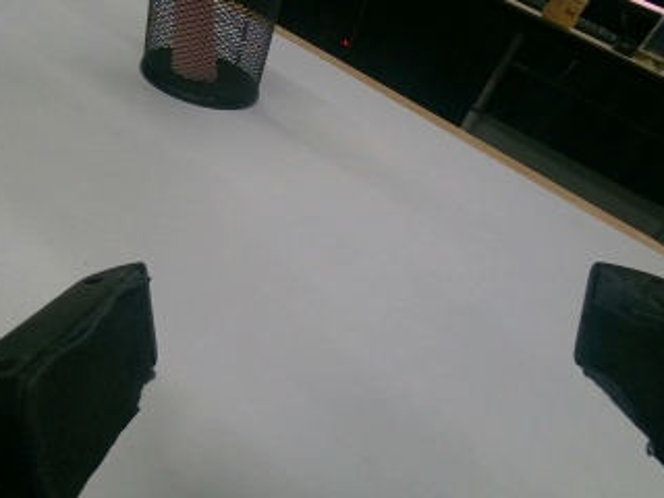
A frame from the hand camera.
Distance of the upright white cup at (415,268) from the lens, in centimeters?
not in frame

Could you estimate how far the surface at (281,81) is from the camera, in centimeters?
38 cm

